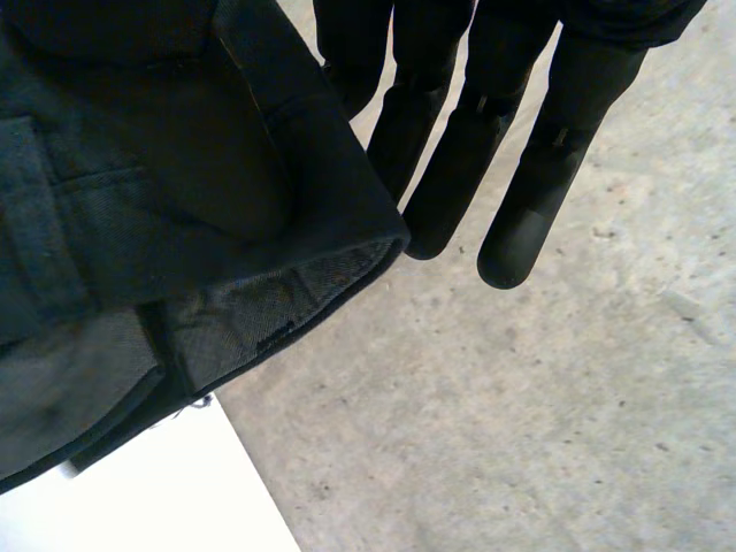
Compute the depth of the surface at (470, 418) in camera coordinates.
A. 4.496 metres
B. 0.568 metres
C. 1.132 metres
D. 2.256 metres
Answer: B
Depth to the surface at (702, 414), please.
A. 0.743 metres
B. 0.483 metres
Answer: B
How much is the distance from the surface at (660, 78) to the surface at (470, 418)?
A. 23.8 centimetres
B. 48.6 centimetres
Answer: B
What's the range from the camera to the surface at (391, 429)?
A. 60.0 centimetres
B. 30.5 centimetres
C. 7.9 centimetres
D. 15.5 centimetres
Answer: A
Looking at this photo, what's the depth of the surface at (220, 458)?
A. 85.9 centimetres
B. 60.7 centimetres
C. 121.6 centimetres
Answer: B
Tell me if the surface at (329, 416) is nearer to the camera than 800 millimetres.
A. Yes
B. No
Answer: A
